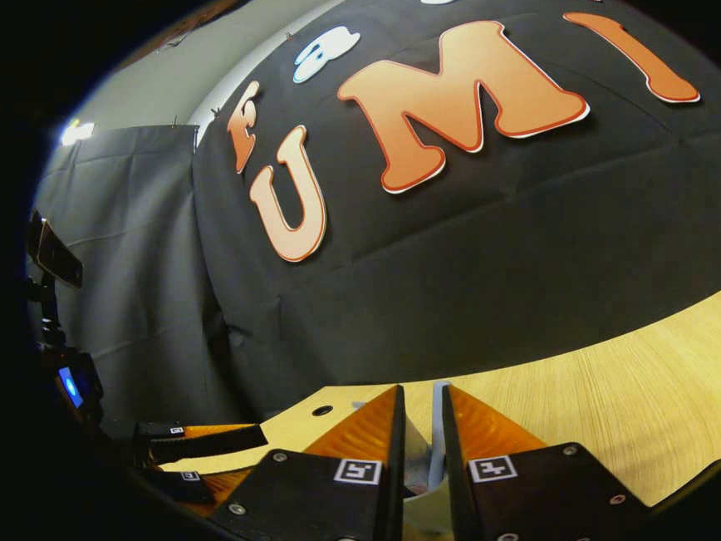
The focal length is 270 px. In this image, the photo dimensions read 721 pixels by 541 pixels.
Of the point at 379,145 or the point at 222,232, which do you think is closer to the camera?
the point at 379,145

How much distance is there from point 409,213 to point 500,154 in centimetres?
18.3

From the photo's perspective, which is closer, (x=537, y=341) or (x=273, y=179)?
(x=537, y=341)

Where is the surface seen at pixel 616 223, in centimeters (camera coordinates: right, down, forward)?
(33.9, -7.7, 23.2)

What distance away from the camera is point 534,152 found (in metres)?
0.277

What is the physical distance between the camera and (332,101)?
44.8cm

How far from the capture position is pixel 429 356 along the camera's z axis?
494 mm

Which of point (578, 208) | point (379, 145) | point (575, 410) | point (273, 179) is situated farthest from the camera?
point (273, 179)

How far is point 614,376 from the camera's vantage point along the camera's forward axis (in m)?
0.191

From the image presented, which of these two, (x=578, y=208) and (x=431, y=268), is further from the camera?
(x=431, y=268)

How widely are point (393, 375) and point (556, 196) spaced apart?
0.526 m

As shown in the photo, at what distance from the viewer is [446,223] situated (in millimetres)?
395

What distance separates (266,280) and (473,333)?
0.599 meters

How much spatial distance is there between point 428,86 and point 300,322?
0.693m

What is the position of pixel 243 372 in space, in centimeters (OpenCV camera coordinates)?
(-47.0, 43.1, 89.6)

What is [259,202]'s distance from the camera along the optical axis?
27.30 inches

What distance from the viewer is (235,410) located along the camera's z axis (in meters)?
0.875

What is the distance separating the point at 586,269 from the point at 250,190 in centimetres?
82.1

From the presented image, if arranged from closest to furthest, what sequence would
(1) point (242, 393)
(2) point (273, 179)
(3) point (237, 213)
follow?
(2) point (273, 179) < (3) point (237, 213) < (1) point (242, 393)

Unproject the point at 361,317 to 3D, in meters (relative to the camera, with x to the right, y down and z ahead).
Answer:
(0.001, 0.115, 0.571)

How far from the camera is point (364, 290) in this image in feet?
1.781

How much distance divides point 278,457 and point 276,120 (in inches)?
29.59

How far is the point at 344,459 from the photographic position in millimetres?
67
